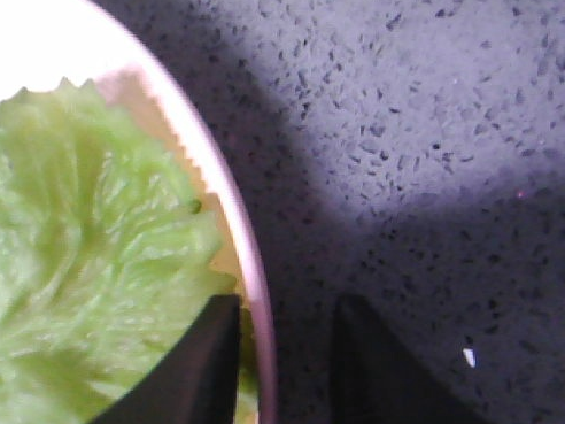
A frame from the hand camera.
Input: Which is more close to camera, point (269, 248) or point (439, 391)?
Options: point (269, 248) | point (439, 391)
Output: point (439, 391)
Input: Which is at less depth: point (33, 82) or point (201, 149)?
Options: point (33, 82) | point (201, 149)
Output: point (201, 149)
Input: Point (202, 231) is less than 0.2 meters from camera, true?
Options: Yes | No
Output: Yes
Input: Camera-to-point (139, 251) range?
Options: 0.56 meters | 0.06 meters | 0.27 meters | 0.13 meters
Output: 0.13 meters
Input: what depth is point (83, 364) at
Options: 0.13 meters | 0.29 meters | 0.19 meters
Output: 0.13 meters
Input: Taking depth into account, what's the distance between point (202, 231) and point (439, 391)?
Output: 0.06 meters.
